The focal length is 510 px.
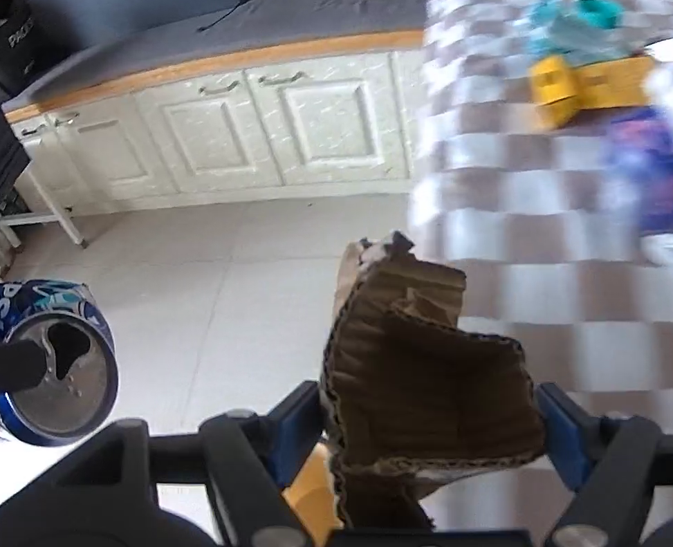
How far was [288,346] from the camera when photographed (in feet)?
3.841

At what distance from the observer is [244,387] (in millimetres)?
1130

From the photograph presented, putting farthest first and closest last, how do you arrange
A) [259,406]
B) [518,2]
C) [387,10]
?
[259,406] → [387,10] → [518,2]

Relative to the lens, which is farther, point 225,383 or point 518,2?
point 225,383

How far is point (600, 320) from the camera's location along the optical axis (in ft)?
0.785

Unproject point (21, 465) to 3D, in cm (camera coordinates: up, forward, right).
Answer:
(-50.6, 113.8, -88.0)

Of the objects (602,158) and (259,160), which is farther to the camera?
(259,160)

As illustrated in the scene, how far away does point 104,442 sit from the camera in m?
0.088

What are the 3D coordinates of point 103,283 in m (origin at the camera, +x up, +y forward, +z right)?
(-0.031, 1.459, -0.715)

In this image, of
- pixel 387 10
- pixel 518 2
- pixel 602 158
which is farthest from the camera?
pixel 387 10

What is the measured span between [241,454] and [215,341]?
3.880 ft

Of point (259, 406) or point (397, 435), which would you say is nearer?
point (397, 435)

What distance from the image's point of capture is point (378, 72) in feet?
3.510

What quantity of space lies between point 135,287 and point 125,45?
2.194ft

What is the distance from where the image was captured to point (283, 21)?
3.471 ft

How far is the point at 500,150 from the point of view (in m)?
0.335

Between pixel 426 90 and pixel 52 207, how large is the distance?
1.404m

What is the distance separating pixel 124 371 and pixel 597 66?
1245mm

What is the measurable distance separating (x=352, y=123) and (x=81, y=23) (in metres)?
0.890

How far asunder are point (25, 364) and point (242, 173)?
4.098ft

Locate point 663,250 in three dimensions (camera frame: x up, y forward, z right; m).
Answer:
(0.013, 0.248, 0.182)

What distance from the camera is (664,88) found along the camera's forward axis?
0.215 metres

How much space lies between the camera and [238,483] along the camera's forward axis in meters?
0.075
